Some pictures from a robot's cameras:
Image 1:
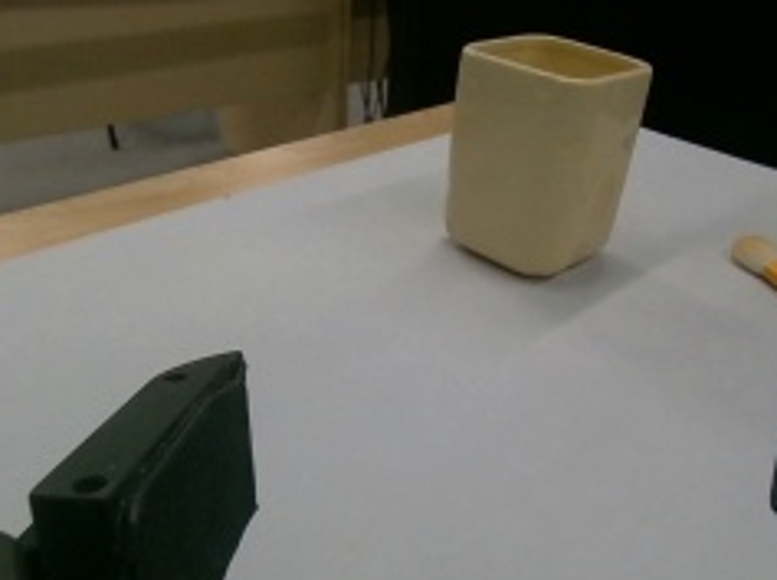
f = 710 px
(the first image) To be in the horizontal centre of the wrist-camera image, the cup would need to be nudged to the left.
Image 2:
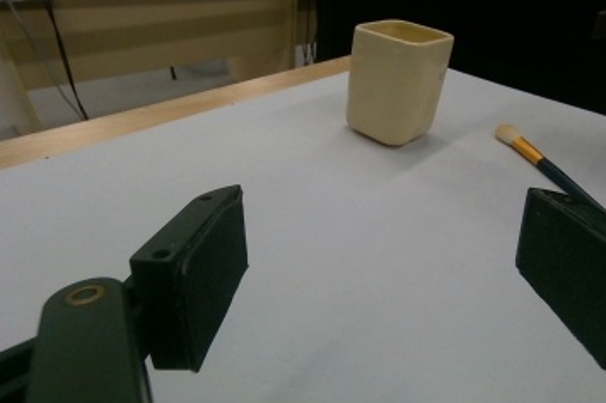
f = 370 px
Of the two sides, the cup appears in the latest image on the right.
